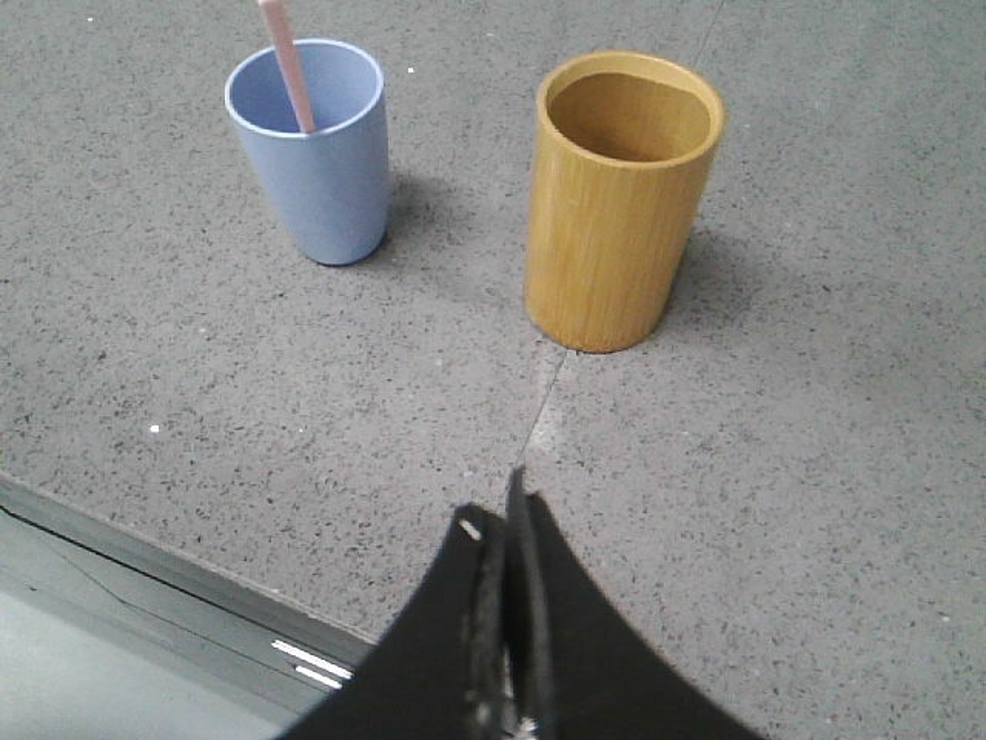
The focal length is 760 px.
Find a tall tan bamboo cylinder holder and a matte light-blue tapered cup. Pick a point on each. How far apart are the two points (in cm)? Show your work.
Tall tan bamboo cylinder holder: pixel (632, 124), depth ≈ 37.7 cm
Matte light-blue tapered cup: pixel (324, 178), depth ≈ 38.1 cm
Difference in the image plane ≈ 15.5 cm
Depth difference = 38.1 − 37.7 = 0.4 cm
Straight-line distance = √(difference in the image plane² + depth difference²) = √(15.5² + 0.4²) = 15.5 cm
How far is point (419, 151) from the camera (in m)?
0.512
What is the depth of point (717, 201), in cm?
48.5
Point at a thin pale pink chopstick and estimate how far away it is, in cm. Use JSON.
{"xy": [279, 26], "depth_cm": 27.0}
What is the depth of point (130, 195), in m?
0.487
